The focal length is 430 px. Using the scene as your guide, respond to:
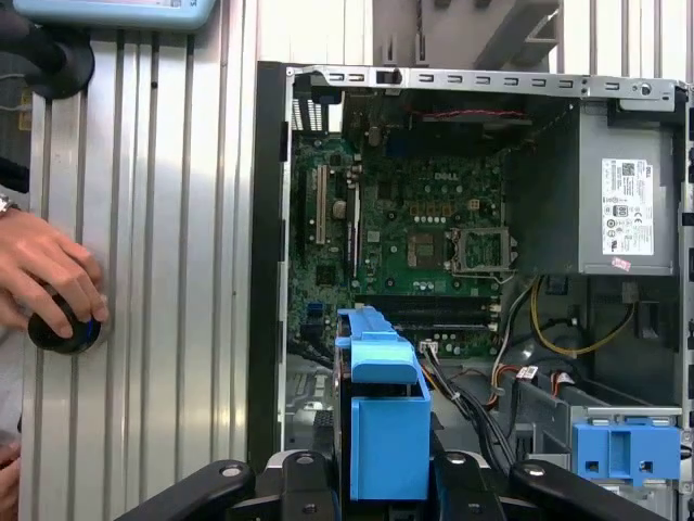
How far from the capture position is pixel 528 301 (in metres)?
0.488

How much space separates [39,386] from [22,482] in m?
0.106

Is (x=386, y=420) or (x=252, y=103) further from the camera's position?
(x=252, y=103)

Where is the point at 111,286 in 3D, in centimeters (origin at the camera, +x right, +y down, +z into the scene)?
(-26.9, 2.4, 49.2)

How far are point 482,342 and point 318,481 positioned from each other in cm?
41.4

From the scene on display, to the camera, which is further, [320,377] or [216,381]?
[216,381]

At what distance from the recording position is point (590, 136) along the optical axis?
0.346 meters

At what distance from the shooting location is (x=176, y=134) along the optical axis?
497mm

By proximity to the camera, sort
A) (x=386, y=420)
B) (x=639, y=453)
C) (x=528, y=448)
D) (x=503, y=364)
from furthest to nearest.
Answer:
(x=503, y=364), (x=528, y=448), (x=639, y=453), (x=386, y=420)

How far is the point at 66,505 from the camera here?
1.574 ft

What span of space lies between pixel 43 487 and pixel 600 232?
62.6cm

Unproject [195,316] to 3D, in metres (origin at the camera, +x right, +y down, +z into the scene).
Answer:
(-0.170, 0.058, 0.493)

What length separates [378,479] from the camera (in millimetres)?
108

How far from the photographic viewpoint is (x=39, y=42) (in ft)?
1.475

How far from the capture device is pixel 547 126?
398mm

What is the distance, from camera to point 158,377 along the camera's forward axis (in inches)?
19.26

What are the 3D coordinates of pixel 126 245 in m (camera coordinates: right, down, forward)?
(-0.251, -0.023, 0.492)

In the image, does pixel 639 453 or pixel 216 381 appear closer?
pixel 639 453

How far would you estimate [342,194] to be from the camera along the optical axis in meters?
0.477

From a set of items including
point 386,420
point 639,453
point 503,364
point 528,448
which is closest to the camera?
point 386,420

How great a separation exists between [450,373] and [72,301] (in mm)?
405

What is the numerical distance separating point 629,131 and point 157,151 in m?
0.474

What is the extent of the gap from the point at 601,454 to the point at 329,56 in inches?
18.89
